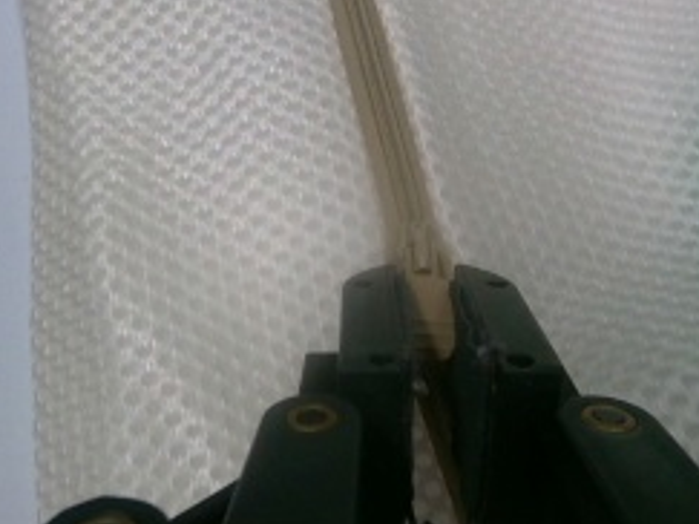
Input: How far off is the spot at column 651, row 447 from the spot at column 99, row 312 in millimeters?
Output: 100
Input: Need to know if the spot at column 404, row 470 is further from the camera than the spot at column 176, row 12. Write 1 for yes and 0 for no.
Output: 0
Input: Find the depth of the spot at column 99, row 312. Give it in millimeters.
Output: 123
Input: Does the camera see the spot at column 90, row 309 at a greater distance than the spot at column 651, row 447? Write 1 for yes and 0 for no.
Output: 1
Input: How distant is the spot at column 176, row 12 from the spot at column 314, row 274 in millimeters?
Output: 76
